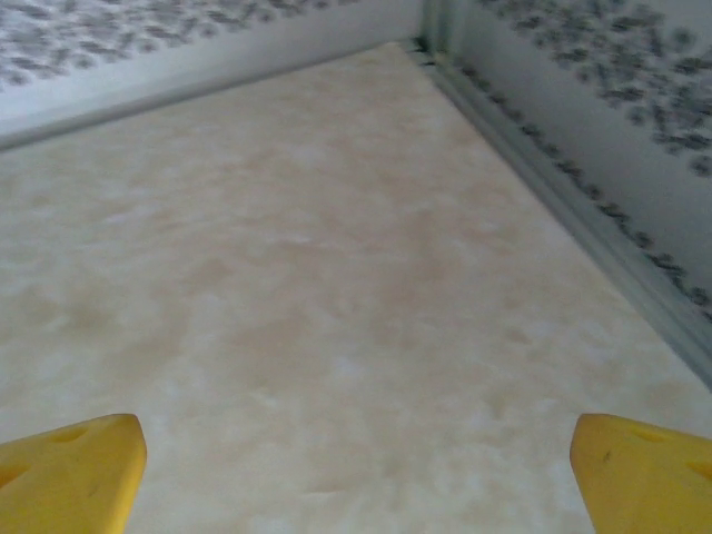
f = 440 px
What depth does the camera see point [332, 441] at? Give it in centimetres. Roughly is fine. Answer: The camera is 24 cm from point [332, 441].
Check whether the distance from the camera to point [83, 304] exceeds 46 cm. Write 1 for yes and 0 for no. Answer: 0
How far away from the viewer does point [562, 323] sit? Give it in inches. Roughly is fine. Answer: Maybe 11 in.
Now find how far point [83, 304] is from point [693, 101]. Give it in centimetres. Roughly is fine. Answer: ~43 cm
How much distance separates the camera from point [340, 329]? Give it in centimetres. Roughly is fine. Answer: 28 cm.
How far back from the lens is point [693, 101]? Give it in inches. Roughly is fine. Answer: About 11 in from the camera.
